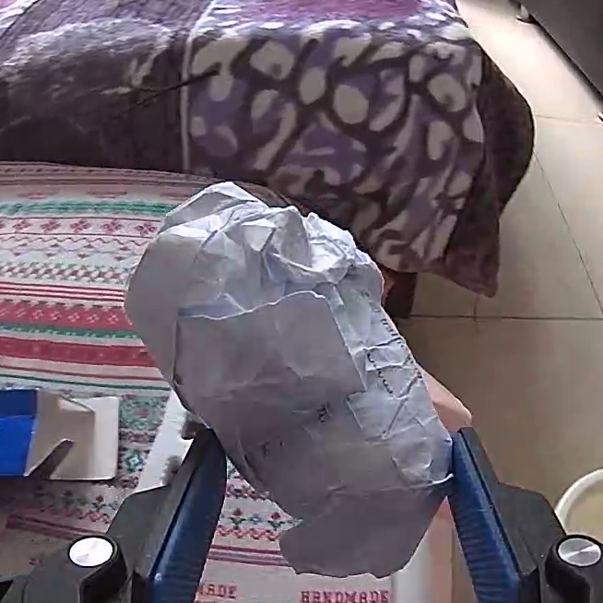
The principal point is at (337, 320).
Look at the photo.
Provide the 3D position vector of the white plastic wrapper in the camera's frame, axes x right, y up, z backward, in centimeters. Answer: -1.6, 0.0, -10.4
